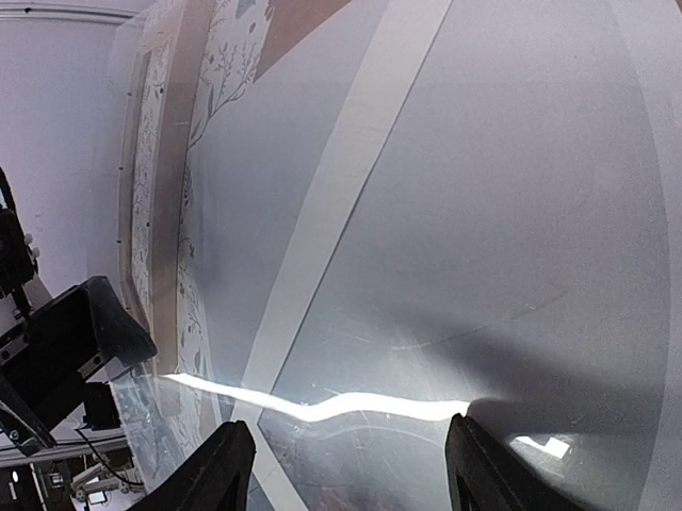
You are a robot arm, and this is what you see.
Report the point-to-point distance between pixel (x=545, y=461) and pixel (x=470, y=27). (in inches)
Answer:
4.8
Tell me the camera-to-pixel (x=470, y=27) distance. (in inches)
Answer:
3.4
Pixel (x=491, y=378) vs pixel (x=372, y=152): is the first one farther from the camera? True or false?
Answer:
false
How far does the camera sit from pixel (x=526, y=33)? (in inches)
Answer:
2.9
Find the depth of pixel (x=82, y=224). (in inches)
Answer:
25.4
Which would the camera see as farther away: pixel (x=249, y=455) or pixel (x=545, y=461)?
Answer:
pixel (x=249, y=455)
